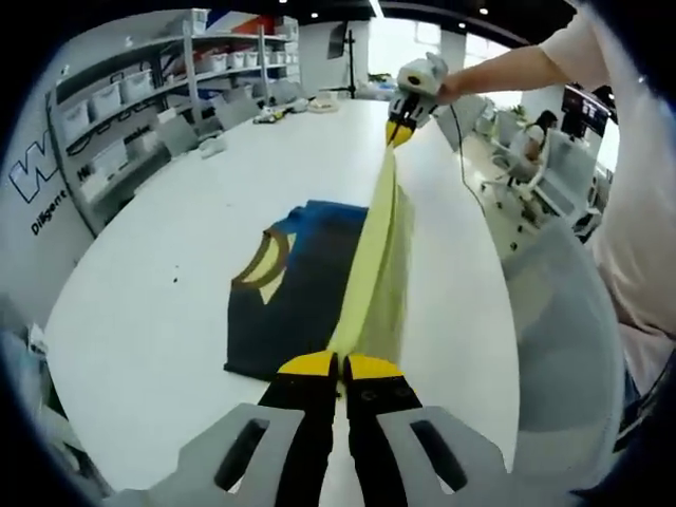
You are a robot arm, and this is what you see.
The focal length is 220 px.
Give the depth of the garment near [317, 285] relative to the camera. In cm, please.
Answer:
32.7 cm.
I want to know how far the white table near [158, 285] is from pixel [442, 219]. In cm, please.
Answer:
59.0 cm.
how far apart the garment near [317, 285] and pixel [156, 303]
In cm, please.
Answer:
30.0 cm.
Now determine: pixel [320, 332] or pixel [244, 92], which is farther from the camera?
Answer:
Pixel [244, 92].
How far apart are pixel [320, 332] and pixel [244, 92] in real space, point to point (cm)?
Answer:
345.7 cm.
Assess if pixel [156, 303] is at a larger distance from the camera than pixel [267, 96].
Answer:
No.
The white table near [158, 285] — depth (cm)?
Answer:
31.8 cm.
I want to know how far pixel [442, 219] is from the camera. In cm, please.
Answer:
44.1 cm.
